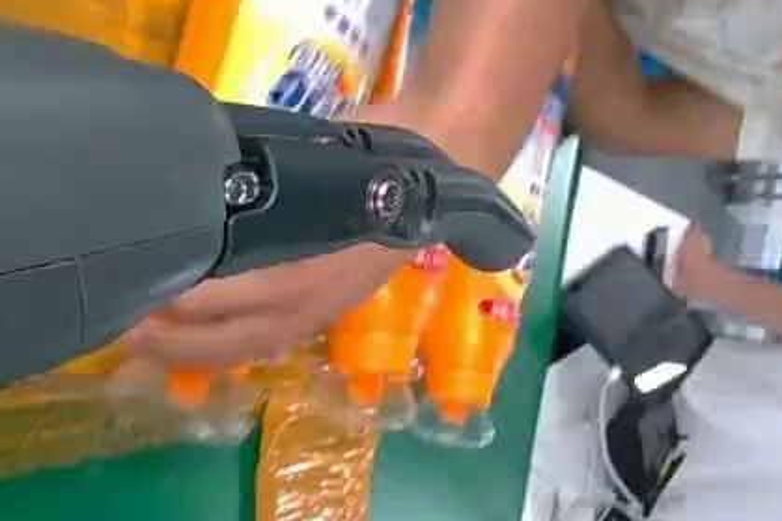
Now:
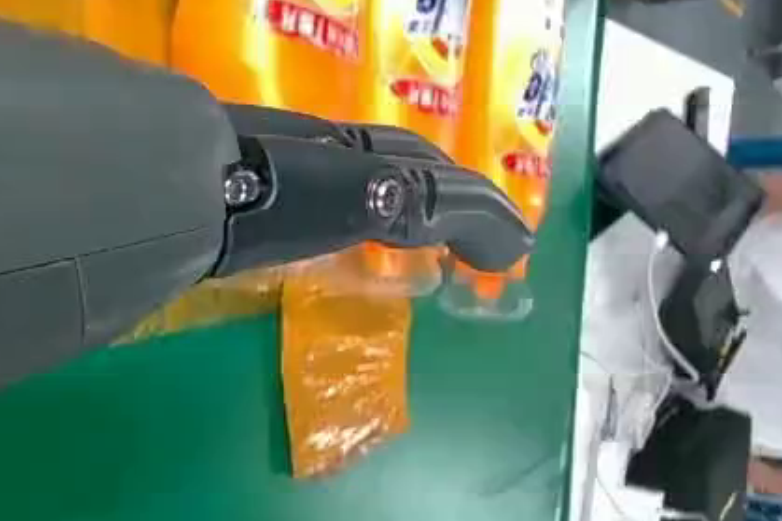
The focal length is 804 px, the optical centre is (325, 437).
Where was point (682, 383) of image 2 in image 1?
[621, 503]
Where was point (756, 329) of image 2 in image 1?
[694, 451]
